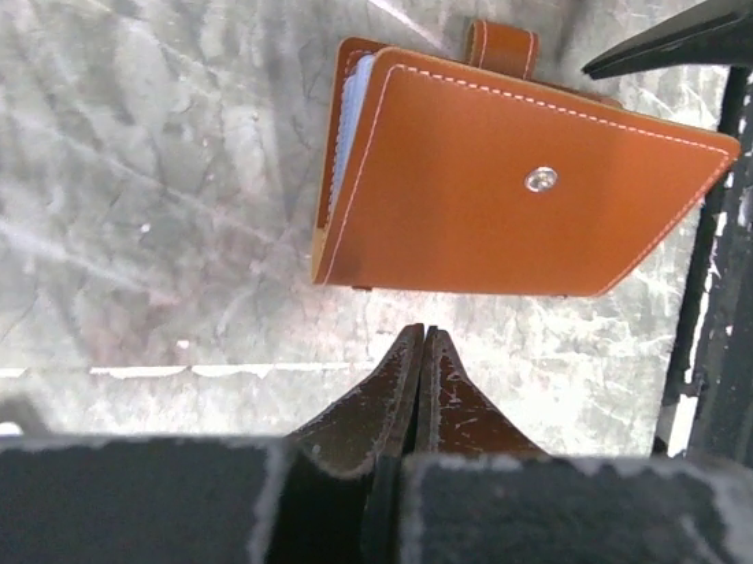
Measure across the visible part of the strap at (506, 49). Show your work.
Real size ≈ 2.3 cm
Edges: (466, 40), (537, 57)
Size in the image = sqrt((537 - 466)^2 + (57 - 40)^2) = 73 px
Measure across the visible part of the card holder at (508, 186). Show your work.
Real size ≈ 8.2 cm
Edges: (521, 293), (532, 35)
Size in the image = sqrt((532 - 521)^2 + (293 - 35)^2) = 258 px
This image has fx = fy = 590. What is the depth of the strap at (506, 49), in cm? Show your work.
Depth = focal length * real size / size in the image = 590 * 2.3 / 73 = 18.6 cm
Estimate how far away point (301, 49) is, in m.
0.17
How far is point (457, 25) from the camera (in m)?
0.19
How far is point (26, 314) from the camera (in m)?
0.16
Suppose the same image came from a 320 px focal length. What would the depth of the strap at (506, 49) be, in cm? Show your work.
Depth = focal length * real size / size in the image = 320 * 2.3 / 73 = 10.1 cm
